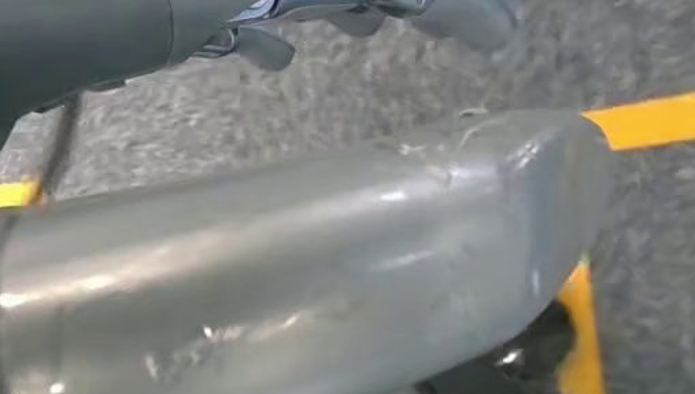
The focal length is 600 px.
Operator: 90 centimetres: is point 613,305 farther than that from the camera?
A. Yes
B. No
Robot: B
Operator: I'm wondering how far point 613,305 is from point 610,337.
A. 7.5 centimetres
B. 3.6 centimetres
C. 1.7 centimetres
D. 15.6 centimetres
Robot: B
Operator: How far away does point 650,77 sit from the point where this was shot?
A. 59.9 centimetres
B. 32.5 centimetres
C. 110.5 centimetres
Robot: A
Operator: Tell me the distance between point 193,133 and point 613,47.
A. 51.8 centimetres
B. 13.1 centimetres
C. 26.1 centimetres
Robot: A
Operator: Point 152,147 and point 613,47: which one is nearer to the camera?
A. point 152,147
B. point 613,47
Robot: B
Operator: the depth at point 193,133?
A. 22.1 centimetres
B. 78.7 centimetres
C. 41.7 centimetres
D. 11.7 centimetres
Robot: B
